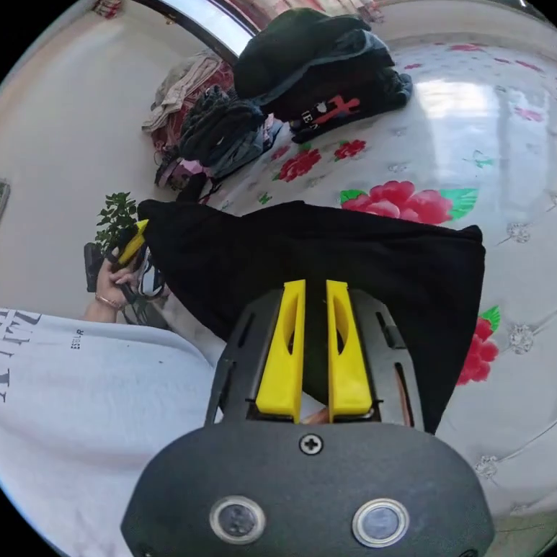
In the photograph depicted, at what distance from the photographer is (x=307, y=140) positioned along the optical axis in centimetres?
64.5

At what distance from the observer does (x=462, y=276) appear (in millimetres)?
189

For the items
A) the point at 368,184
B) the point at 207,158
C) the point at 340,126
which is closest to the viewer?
the point at 368,184

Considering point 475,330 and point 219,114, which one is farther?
point 219,114

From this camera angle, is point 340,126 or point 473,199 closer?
point 473,199

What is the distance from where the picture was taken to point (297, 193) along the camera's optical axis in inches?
20.96

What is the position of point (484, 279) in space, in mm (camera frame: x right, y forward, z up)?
(273, 181, 2)

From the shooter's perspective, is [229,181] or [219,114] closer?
[219,114]

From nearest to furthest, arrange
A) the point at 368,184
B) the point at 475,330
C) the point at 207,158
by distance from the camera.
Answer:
1. the point at 475,330
2. the point at 368,184
3. the point at 207,158

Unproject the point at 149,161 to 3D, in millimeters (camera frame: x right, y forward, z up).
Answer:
(-1122, 1391, 991)

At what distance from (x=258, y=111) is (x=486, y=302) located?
978 millimetres

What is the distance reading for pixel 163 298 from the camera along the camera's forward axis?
0.85m

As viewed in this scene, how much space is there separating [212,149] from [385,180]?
0.82 metres

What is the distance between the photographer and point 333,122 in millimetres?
555

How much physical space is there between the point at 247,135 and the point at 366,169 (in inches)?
26.11

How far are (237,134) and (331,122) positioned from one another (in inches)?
17.27

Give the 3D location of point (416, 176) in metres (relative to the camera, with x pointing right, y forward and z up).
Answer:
(0.263, 0.311, 0.205)

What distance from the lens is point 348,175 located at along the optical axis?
1.427ft

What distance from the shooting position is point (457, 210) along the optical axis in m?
0.24

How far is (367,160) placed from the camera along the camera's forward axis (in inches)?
16.36

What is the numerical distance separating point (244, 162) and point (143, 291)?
767 mm

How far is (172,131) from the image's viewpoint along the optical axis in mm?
1185

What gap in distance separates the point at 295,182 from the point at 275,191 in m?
0.08
